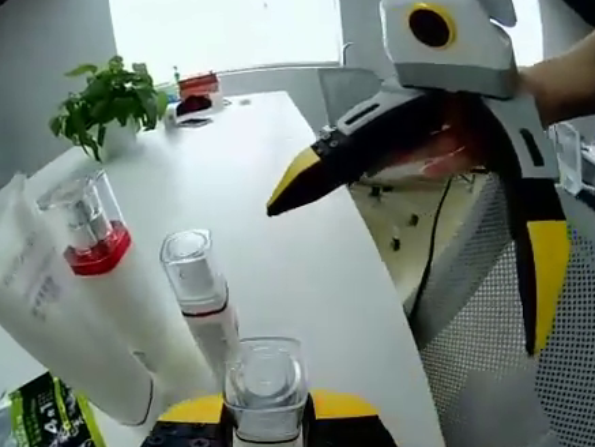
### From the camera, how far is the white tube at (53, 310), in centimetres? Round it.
About 9 centimetres.

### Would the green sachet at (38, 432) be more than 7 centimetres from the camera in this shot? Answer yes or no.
Yes.

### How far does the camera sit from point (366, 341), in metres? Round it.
About 0.23 metres.

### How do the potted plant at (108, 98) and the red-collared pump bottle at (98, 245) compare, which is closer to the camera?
The red-collared pump bottle.

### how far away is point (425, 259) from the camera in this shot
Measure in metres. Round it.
About 1.53 metres.

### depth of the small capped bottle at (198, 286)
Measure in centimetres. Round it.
About 14 centimetres.

